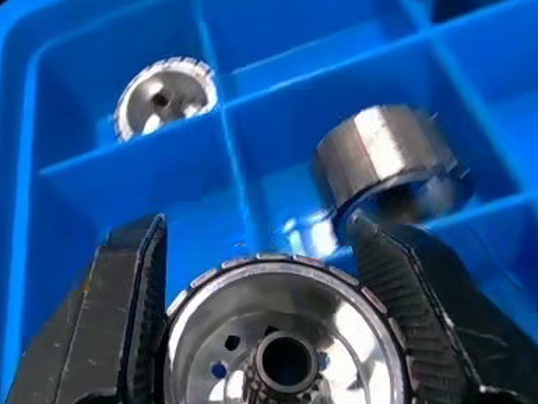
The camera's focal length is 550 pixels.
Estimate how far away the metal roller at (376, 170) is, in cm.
12.7
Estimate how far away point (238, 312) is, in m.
0.085
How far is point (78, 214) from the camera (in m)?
0.156
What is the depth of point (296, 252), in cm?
14.8
